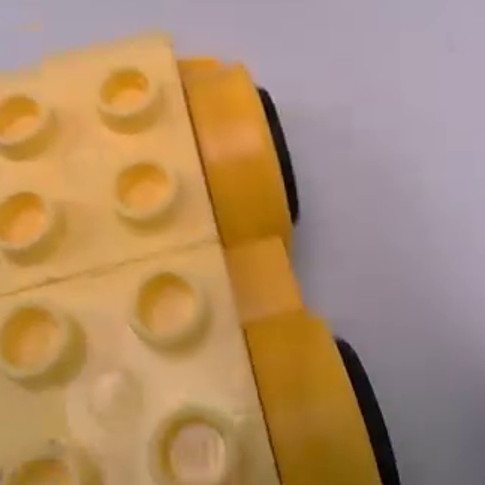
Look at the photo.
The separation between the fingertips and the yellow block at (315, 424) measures 28 mm.
